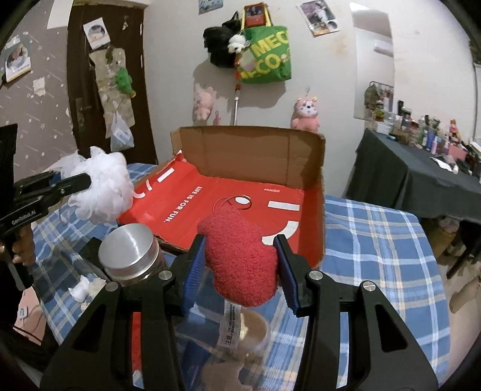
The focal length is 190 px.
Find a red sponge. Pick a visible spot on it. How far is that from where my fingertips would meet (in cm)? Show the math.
Where the fingertips would meet: pixel (240, 243), depth ≈ 12.9 cm
Red sponge: pixel (243, 265), depth ≈ 9.5 cm
Forward = object depth − fingertip depth = 9.5 − 12.9 = -3.4 cm
Right of the fingertips ≈ 0.1 cm
Down from the fingertips ≈ 0.3 cm
Straight-line distance = √(forward² + right² + down²) = √((-3.4)² + 0.1² + 0.3²) = 3.4 cm
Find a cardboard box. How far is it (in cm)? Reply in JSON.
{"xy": [288, 158], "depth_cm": 39.7}
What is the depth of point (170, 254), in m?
0.260
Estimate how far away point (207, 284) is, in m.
0.227
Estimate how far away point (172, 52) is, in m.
1.165
